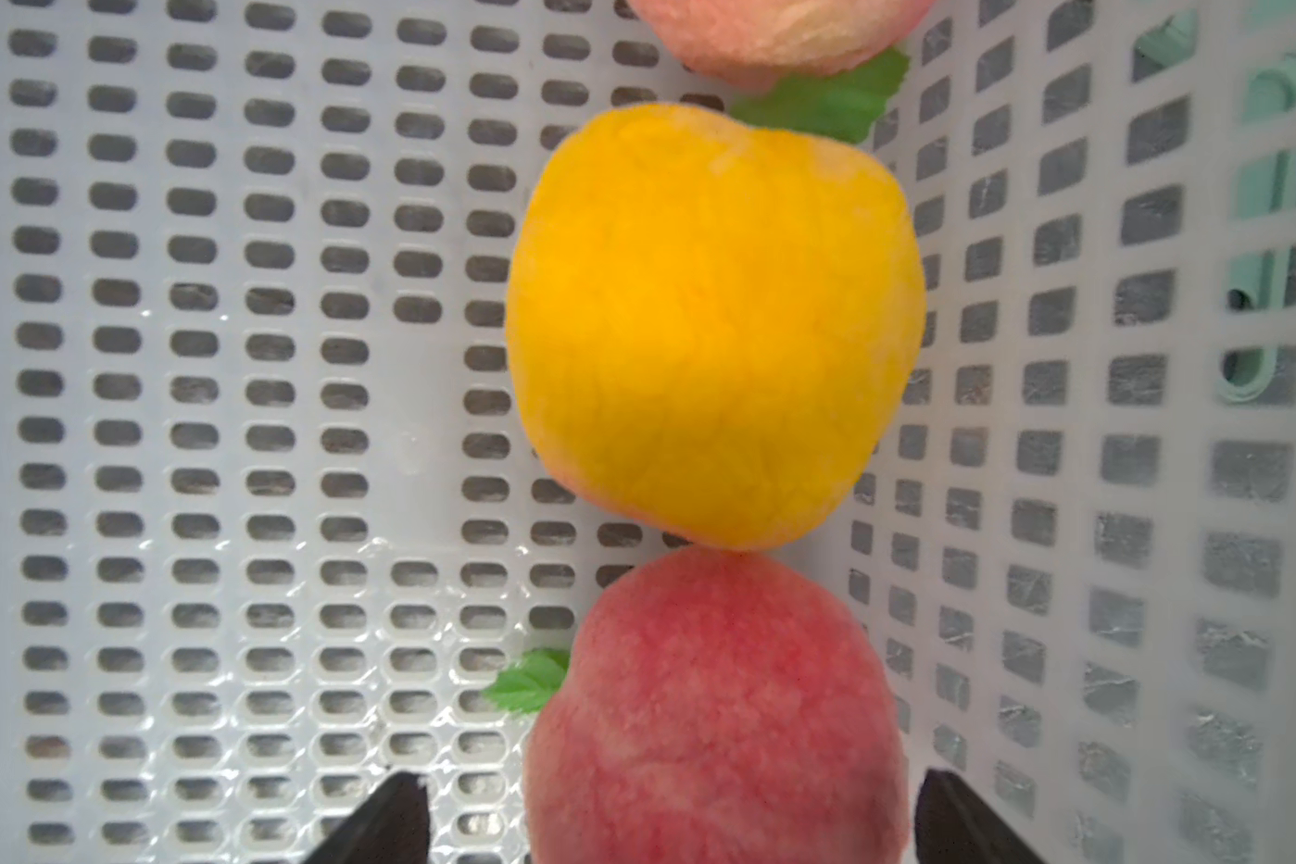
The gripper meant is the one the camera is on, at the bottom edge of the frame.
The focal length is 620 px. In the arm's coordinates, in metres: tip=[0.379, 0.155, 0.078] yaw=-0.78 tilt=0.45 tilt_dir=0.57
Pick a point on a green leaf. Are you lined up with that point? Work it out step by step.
Green leaf: at (524, 689)
Going straight down, the gripper lands at: (671, 815)
Offset right in the picture: about -0.028 m
Offset up in the picture: about 0.000 m
Picture right, in the arm's axes = (cos(yaw), sin(yaw)) = (cos(-0.78), sin(-0.78)) = (0.711, -0.703)
Picture up, in the arm's axes = (-sin(yaw), cos(yaw)) = (0.703, 0.711)
Move = offset right * picture right + offset up * picture up = -0.028 * (0.711, -0.703) + 0.000 * (0.703, 0.711) = (-0.020, 0.020) m
New position = tip + move = (0.379, 0.155) + (-0.020, 0.020) = (0.359, 0.175) m
Length of the move = sqrt((-0.020)^2 + 0.020^2) = 0.028 m
Lined up (within 0.02 m)? 0.028 >= 0.02, so no
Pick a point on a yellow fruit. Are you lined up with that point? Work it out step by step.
Yellow fruit: at (715, 276)
Going straight down, the gripper lands at: (671, 815)
Offset right in the picture: about 0.004 m
Offset up in the picture: about 0.074 m
Picture right, in the arm's axes = (cos(yaw), sin(yaw)) = (cos(-0.78), sin(-0.78)) = (0.711, -0.703)
Picture up, in the arm's axes = (-sin(yaw), cos(yaw)) = (0.703, 0.711)
Move = offset right * picture right + offset up * picture up = 0.004 * (0.711, -0.703) + 0.074 * (0.703, 0.711) = (0.055, 0.050) m
New position = tip + move = (0.379, 0.155) + (0.055, 0.050) = (0.434, 0.205) m
Length of the move = sqrt(0.055^2 + 0.050^2) = 0.074 m
Lined up (within 0.02 m)? 0.074 >= 0.02, so no
